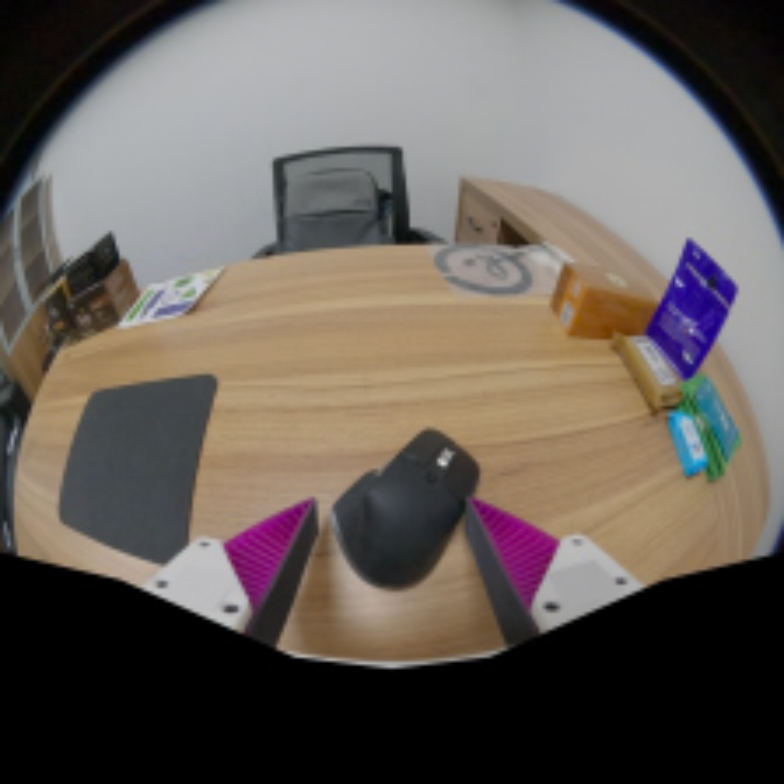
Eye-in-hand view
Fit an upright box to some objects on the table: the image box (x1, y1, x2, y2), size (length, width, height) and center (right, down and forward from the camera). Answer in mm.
black computer mouse: [332, 430, 480, 588], [106, 75, 49], [10, 76, 192] mm

